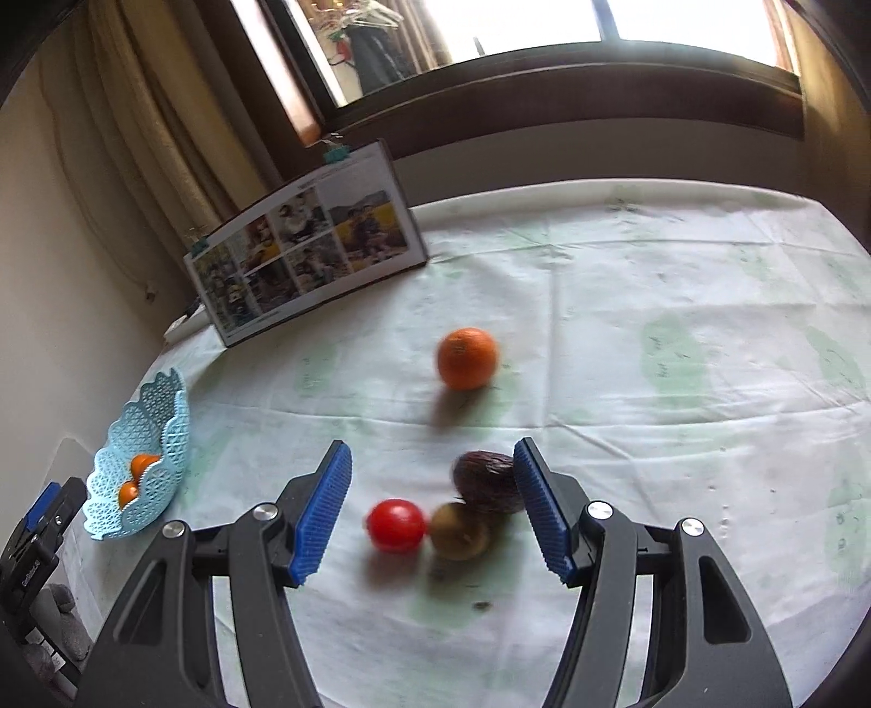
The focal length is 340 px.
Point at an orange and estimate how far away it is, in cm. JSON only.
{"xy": [467, 357], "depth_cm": 19.0}
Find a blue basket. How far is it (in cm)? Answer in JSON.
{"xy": [152, 423], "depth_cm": 30.2}
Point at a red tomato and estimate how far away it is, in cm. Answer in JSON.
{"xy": [394, 524], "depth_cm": 13.9}
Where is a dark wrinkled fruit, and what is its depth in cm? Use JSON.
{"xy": [485, 485], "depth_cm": 12.7}
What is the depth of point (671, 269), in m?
0.211
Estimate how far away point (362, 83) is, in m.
0.753
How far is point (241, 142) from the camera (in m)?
0.599
